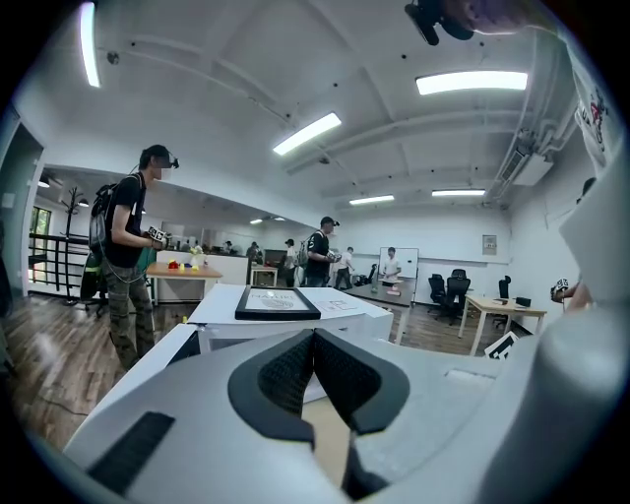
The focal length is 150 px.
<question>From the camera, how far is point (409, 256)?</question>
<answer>It's about 4.127 m away.</answer>
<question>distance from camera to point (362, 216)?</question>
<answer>5.249 m or so.</answer>
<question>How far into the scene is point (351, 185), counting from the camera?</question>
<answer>4.230 m, roughly.</answer>
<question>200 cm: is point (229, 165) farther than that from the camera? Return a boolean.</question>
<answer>True</answer>
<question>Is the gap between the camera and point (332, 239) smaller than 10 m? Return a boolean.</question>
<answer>True</answer>
